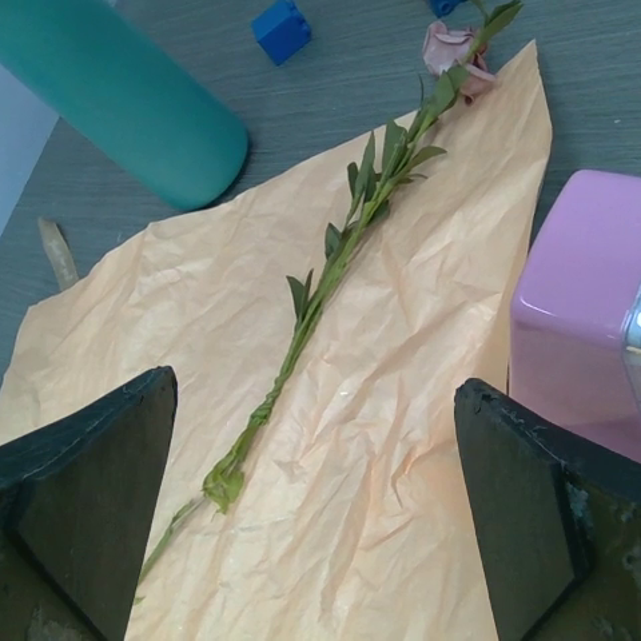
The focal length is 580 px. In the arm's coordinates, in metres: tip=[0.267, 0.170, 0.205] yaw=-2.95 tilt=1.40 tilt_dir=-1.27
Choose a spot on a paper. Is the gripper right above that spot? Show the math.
Paper: pixel (338, 554)
Spot straight below the gripper: (513, 503)
Offset right in the image ≈ -0.102 m
Offset up in the image ≈ -0.019 m
Image right, in the arm's axes = (cos(yaw), sin(yaw)) = (cos(-2.95), sin(-2.95)) = (-0.982, -0.190)
Image up, in the arm's axes = (-sin(yaw), cos(yaw)) = (0.190, -0.982)
Move = offset right * image right + offset up * image up = -0.102 * (-0.982, -0.190) + (-0.019) * (0.190, -0.982) = (0.097, 0.038) m
Goal = tip + move = (0.267, 0.170) + (0.097, 0.038) = (0.364, 0.208) m
Distance to move = sqrt(0.097^2 + 0.038^2) = 0.104 m
Lined up (within 0.02 m)? 0.104 >= 0.02, so no
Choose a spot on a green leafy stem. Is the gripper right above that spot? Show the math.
Green leafy stem: pixel (373, 183)
Spot straight below the gripper: (513, 503)
Offset right in the image ≈ -0.056 m
Offset up in the image ≈ 0.211 m
Image right, in the arm's axes = (cos(yaw), sin(yaw)) = (cos(-2.95), sin(-2.95)) = (-0.982, -0.190)
Image up, in the arm's axes = (-sin(yaw), cos(yaw)) = (0.190, -0.982)
Move = offset right * image right + offset up * image up = -0.056 * (-0.982, -0.190) + 0.211 * (0.190, -0.982) = (0.095, -0.197) m
Goal = tip + move = (0.267, 0.170) + (0.095, -0.197) = (0.362, -0.027) m
Distance to move = sqrt(0.095^2 + (-0.197)^2) = 0.219 m
Lined up (within 0.02 m)? 0.219 >= 0.02, so no
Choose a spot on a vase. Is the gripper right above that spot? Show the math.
Vase: pixel (63, 43)
Spot straight below the gripper: (513, 503)
Offset right in the image ≈ -0.203 m
Offset up in the image ≈ 0.284 m
Image right, in the arm's axes = (cos(yaw), sin(yaw)) = (cos(-2.95), sin(-2.95)) = (-0.982, -0.190)
Image up, in the arm's axes = (-sin(yaw), cos(yaw)) = (0.190, -0.982)
Move = offset right * image right + offset up * image up = -0.203 * (-0.982, -0.190) + 0.284 * (0.190, -0.982) = (0.253, -0.240) m
Goal = tip + move = (0.267, 0.170) + (0.253, -0.240) = (0.520, -0.070) m
Distance to move = sqrt(0.253^2 + (-0.240)^2) = 0.349 m
Lined up (within 0.02 m)? 0.349 >= 0.02, so no
